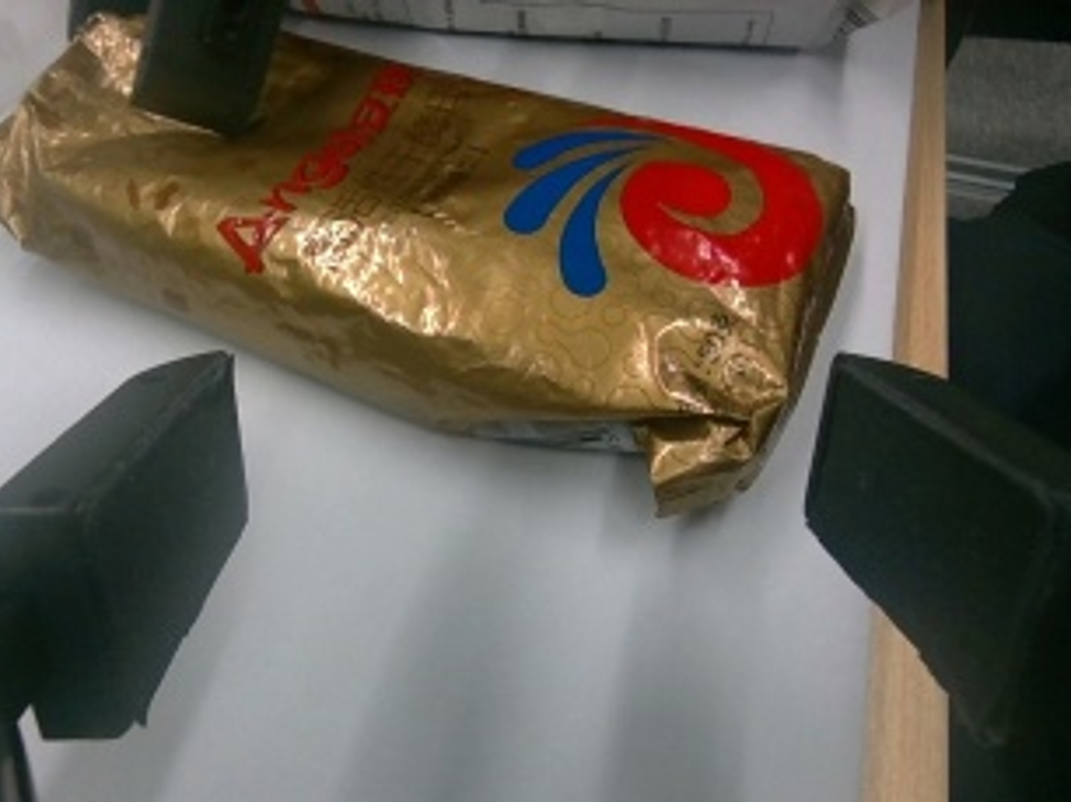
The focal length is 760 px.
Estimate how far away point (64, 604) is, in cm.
6.7
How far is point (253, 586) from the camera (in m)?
0.136
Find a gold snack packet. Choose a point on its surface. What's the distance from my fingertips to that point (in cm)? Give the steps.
Where the fingertips would meet: at (548, 464), depth ≈ 11.2 cm
Gold snack packet: at (533, 264), depth ≈ 13.7 cm
Ahead = object depth − fingertip depth = 13.7 − 11.2 = 2.5 cm
Right of the fingertips ≈ 0.0 cm
Down from the fingertips ≈ -3.4 cm
Total distance = √(ahead² + right² + down²) = √(2.5² + 0.0² + (-3.4)²) = 4.2 cm
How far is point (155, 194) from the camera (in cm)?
15.1
